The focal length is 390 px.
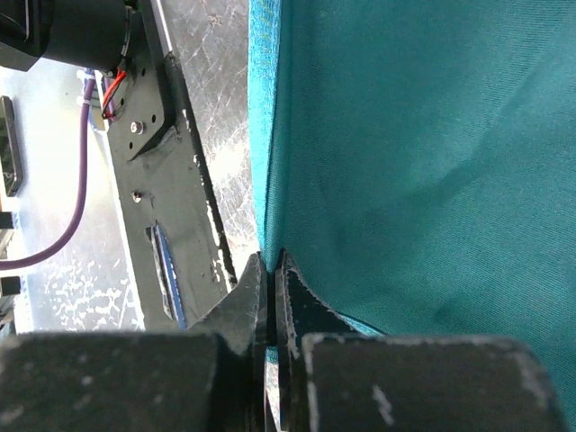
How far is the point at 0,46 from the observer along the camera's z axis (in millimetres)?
233

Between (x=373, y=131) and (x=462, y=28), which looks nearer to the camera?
(x=462, y=28)

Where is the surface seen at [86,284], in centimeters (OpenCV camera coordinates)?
(-20.9, 7.1, 39.5)

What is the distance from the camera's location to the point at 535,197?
129 millimetres

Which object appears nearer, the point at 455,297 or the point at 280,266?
the point at 280,266

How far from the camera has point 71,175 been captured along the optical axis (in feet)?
1.38

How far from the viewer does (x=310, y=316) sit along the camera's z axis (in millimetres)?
87

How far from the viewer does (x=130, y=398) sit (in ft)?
0.10

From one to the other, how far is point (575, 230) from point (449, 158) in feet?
0.15

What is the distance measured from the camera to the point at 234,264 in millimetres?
234

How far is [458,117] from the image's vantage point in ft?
0.47

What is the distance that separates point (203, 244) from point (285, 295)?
0.538 feet

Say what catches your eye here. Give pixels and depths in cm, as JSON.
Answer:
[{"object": "cloth", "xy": [456, 181], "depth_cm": 14.4}]

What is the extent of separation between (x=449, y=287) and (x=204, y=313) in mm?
163

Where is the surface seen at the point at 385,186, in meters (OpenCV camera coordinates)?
(0.040, -0.012, 0.163)

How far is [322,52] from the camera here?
0.17 metres

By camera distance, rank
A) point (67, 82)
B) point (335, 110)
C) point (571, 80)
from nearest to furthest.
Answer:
point (571, 80), point (335, 110), point (67, 82)

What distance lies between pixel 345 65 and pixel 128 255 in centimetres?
24.4
